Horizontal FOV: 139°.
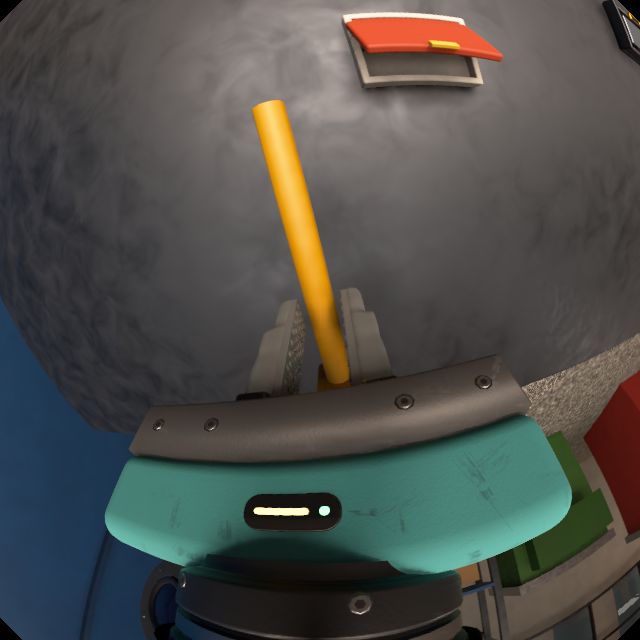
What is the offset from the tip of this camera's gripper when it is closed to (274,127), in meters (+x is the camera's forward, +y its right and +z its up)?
(-0.058, -0.022, 0.079)

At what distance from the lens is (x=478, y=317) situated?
0.297m

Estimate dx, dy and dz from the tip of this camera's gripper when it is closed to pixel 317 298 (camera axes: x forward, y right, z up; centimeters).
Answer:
(-1.8, -0.3, 0.4)

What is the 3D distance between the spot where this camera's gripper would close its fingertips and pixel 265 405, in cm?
9.2

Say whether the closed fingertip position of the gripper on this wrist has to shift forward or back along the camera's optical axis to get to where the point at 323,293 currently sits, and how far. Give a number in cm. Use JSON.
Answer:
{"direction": "back", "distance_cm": 1.9}

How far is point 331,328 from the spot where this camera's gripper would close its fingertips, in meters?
0.015

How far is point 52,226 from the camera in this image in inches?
8.77

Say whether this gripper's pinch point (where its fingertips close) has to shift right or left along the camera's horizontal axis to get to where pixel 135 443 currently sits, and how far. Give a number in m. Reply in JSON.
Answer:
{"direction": "left", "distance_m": 0.058}

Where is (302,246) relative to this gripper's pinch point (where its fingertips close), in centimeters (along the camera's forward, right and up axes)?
(-3.1, -1.0, 2.8)

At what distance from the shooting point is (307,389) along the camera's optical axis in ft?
1.194

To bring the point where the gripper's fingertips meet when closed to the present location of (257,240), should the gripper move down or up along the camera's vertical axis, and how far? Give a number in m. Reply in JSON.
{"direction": "up", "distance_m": 0.074}

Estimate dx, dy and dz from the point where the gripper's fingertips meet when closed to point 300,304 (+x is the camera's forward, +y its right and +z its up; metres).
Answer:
(0.139, -0.023, 0.011)

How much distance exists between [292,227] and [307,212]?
0.010m

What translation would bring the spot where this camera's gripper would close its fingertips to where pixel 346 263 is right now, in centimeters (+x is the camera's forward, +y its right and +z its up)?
(11.3, 2.6, 5.1)

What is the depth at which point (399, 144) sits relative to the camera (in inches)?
7.83

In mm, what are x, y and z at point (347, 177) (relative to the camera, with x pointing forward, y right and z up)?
(219, 25, 132)

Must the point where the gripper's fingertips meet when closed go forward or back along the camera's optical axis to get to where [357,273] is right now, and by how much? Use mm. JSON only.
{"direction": "forward", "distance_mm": 118}

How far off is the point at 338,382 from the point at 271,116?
151 mm

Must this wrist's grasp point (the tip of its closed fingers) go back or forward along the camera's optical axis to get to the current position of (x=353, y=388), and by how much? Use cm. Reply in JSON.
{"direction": "back", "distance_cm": 8.8}
